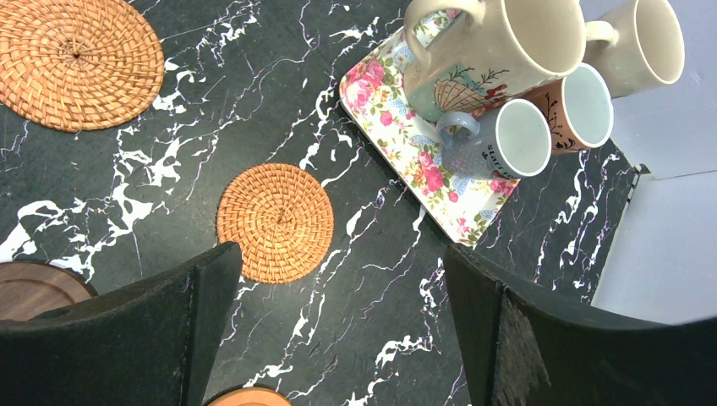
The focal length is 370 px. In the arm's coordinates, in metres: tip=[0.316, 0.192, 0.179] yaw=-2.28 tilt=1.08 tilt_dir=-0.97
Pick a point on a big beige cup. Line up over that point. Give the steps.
Big beige cup: pixel (636, 41)
Going straight down, the gripper lands at: (260, 256)
Gap right in the image: about 0.299 m
Gap up in the image: about 0.188 m
Image right, in the arm's axes = (cos(yaw), sin(yaw)) = (cos(-2.28), sin(-2.28)) = (-0.651, -0.759)
Image up, in the arm's axes = (-sin(yaw), cos(yaw)) = (0.759, -0.651)
Move = gap right * image right + gap up * image up = 0.299 * (-0.651, -0.759) + 0.188 * (0.759, -0.651) = (-0.052, -0.349) m
New position = tip + move = (0.316, 0.192) + (-0.052, -0.349) = (0.264, -0.157) m
Length of the move = sqrt((-0.052)^2 + (-0.349)^2) = 0.353 m
Lined up already (within 0.02 m)? 0.353 >= 0.02, so no
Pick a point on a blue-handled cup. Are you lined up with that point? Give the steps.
Blue-handled cup: pixel (496, 148)
Going straight down, the gripper lands at: (260, 256)
Gap right in the image: about 0.175 m
Gap up in the image: about 0.088 m
Image right, in the arm's axes = (cos(yaw), sin(yaw)) = (cos(-2.28), sin(-2.28)) = (-0.651, -0.759)
Image up, in the arm's axes = (-sin(yaw), cos(yaw)) = (0.759, -0.651)
Move = gap right * image right + gap up * image up = 0.175 * (-0.651, -0.759) + 0.088 * (0.759, -0.651) = (-0.047, -0.190) m
New position = tip + move = (0.316, 0.192) + (-0.047, -0.190) = (0.269, 0.002) m
Length of the move = sqrt((-0.047)^2 + (-0.190)^2) = 0.196 m
Lined up (within 0.02 m)? 0.196 >= 0.02, so no
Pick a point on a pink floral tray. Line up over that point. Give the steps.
Pink floral tray: pixel (462, 200)
Going straight down, the gripper lands at: (260, 256)
Gap right in the image: about 0.212 m
Gap up in the image: about 0.060 m
Image right, in the arm's axes = (cos(yaw), sin(yaw)) = (cos(-2.28), sin(-2.28)) = (-0.651, -0.759)
Image up, in the arm's axes = (-sin(yaw), cos(yaw)) = (0.759, -0.651)
Move = gap right * image right + gap up * image up = 0.212 * (-0.651, -0.759) + 0.060 * (0.759, -0.651) = (-0.092, -0.200) m
New position = tip + move = (0.316, 0.192) + (-0.092, -0.200) = (0.224, -0.008) m
Length of the move = sqrt((-0.092)^2 + (-0.200)^2) = 0.220 m
Lined up already (within 0.02 m)? 0.220 >= 0.02, so no
